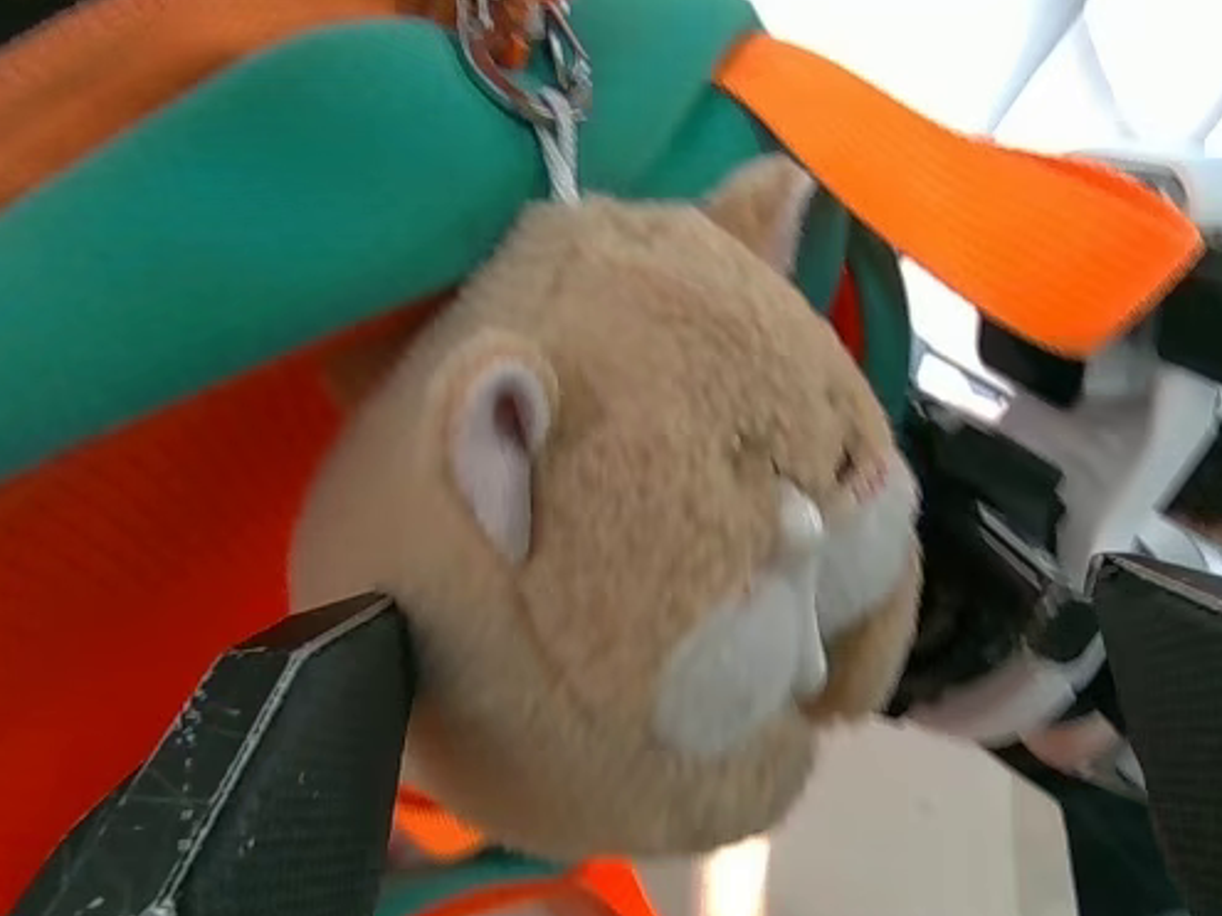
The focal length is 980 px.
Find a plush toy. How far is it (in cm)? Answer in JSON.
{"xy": [625, 601], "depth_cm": 9.0}
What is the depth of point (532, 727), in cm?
9.5
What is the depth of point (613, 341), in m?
0.094
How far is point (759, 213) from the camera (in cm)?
11.4
